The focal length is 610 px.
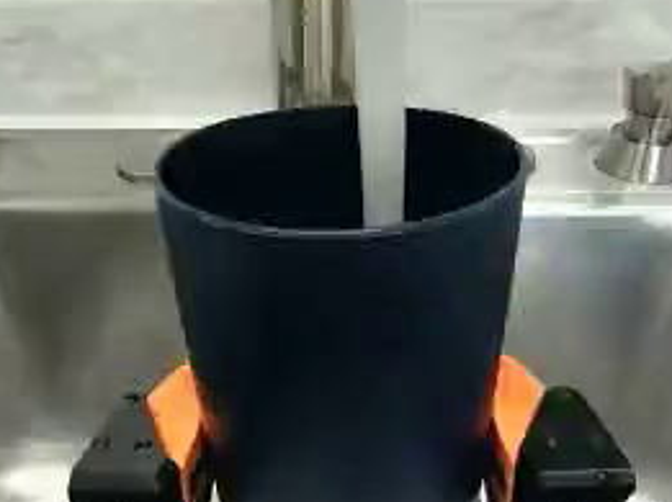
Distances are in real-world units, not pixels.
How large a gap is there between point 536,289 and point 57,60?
371mm

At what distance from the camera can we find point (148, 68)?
0.45m

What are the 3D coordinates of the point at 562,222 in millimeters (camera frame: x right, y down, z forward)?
(126, -15, 341)

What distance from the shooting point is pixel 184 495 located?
133mm

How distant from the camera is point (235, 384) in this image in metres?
0.10

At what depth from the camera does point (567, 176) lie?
36.5 cm

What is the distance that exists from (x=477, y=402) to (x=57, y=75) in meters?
0.44

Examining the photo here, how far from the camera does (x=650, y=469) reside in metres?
0.38

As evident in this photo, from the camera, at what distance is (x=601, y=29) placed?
1.338 ft

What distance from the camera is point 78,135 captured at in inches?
17.64

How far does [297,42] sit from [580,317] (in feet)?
0.73

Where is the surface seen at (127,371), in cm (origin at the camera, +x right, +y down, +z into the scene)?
(-14.1, 8.2, 41.5)

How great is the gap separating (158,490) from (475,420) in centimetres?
6.5

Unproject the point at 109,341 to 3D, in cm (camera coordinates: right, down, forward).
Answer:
(-14.9, 6.0, 40.6)

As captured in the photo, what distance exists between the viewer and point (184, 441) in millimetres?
134

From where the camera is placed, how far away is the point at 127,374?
1.364ft
